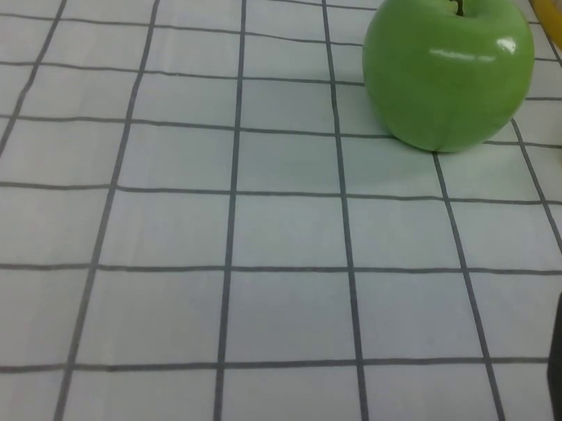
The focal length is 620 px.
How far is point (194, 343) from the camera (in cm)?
21.6
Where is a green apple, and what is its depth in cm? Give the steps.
Pixel: (450, 46)
Edge pixels: (363, 42), (527, 89)
Span in the image = √((527 − 363)² + (89 − 42)²) = 171 px
True span ≈ 7.7 cm
Depth = focal length × true span / span in the image = 620 × 7.7 / 171 = 27.9 cm
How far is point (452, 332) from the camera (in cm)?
23.6
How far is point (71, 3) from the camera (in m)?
0.338
